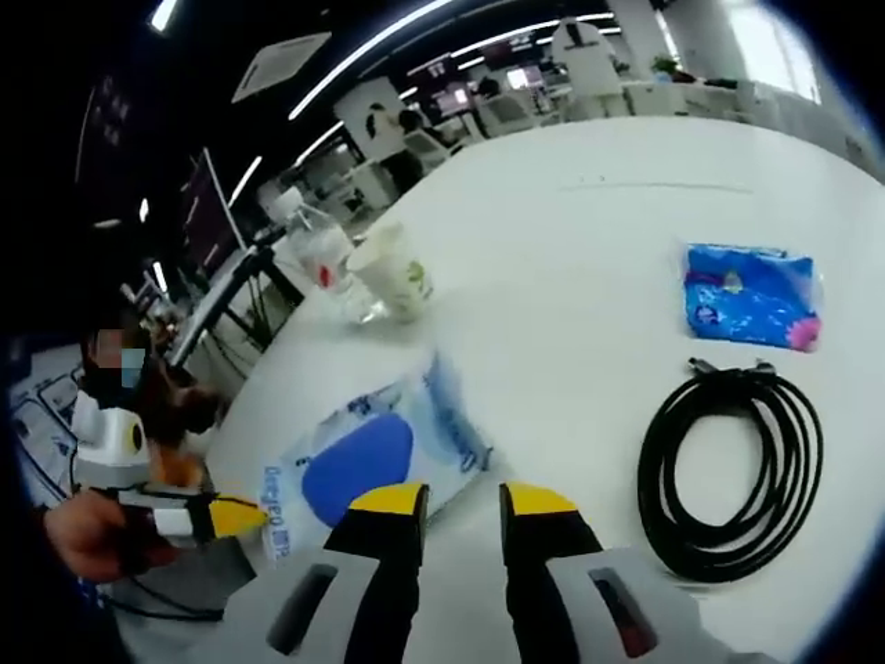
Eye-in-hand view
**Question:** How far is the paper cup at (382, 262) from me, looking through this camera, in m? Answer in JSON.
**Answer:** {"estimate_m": 0.236}

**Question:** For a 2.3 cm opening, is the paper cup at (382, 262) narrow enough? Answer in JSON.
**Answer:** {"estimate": false}

